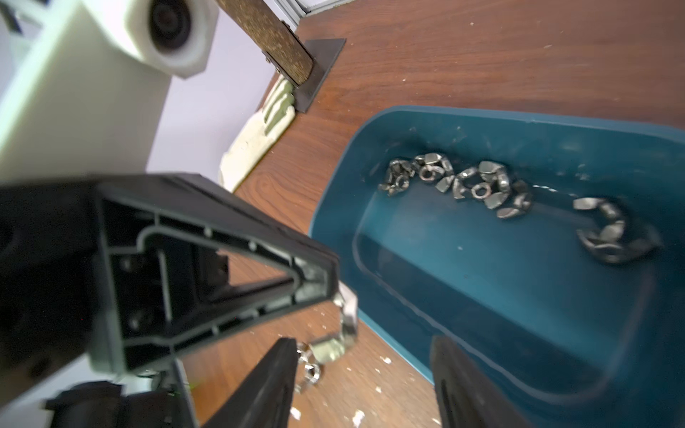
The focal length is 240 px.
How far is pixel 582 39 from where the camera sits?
21.0cm

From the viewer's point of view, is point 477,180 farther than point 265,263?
Yes

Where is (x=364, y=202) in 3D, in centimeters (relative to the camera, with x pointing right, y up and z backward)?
(1.3, 1.4, -27.9)

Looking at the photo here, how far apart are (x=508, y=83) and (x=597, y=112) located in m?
0.079

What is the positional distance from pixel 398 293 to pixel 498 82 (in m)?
0.221

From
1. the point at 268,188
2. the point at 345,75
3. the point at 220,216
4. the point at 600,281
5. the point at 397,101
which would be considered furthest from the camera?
the point at 268,188

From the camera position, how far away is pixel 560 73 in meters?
0.213

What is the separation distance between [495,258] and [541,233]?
3.6 centimetres

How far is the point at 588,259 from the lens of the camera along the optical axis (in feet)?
0.527

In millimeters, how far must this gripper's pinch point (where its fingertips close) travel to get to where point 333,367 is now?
185

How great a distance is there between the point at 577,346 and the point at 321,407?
0.736ft

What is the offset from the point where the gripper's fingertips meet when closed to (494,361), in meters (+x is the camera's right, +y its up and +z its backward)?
(0.100, -0.047, -0.077)

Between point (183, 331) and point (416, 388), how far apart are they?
185 millimetres

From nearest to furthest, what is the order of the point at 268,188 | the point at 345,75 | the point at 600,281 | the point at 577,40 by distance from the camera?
the point at 600,281
the point at 577,40
the point at 345,75
the point at 268,188

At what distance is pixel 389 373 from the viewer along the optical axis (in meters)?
0.216

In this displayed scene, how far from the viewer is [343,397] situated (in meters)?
0.234

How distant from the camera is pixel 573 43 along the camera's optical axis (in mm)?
213

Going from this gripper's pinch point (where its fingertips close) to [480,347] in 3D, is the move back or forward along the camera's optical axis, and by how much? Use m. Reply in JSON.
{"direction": "forward", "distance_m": 0.085}

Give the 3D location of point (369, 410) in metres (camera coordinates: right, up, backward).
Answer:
(0.014, -0.165, -0.217)

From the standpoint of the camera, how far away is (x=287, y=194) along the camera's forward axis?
40.1cm

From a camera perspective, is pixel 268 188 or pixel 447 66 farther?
pixel 268 188

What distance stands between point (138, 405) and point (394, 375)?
0.411m

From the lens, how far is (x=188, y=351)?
0.094 m

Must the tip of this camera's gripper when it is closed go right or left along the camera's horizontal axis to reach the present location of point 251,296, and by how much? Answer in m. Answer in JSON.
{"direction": "left", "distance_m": 0.044}

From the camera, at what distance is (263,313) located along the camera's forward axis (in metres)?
0.099

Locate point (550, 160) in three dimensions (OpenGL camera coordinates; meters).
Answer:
(0.139, 0.036, -0.169)
